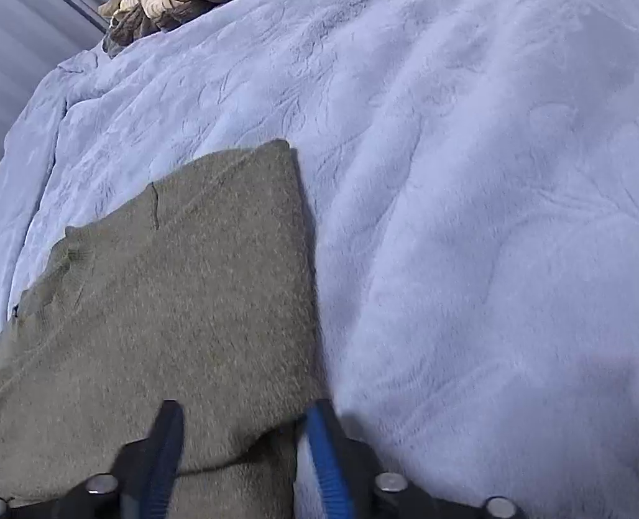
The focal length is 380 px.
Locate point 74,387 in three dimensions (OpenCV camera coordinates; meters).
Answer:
(-0.159, 0.082, 0.201)

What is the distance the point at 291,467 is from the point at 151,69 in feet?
1.474

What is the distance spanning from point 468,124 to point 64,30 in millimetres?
1802

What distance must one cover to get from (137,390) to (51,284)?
178 mm

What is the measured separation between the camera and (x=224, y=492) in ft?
0.397

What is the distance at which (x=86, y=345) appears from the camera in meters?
0.215

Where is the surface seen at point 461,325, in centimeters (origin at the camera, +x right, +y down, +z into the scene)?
(4.8, 2.0, 11.9)

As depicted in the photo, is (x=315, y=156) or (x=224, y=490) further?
(x=315, y=156)

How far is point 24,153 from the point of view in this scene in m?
0.706

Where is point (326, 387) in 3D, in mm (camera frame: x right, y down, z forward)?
(3, 47, 135)

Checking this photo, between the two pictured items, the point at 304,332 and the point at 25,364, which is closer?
the point at 304,332

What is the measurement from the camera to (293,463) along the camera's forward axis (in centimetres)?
12.4

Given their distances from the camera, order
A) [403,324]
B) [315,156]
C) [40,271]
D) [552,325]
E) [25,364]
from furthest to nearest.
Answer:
[40,271] > [25,364] > [315,156] > [403,324] > [552,325]

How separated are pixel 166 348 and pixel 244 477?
86 millimetres

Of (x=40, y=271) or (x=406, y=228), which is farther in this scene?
(x=40, y=271)

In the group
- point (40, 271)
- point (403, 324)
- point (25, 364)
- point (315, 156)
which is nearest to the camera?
point (403, 324)

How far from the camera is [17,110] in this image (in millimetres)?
1301

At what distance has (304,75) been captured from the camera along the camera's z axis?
0.757 feet

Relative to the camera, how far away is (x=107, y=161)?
1.059ft

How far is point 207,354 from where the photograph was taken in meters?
0.163

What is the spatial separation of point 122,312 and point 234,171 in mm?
110

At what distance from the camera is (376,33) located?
8.42 inches

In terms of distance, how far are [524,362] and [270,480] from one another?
0.313 feet
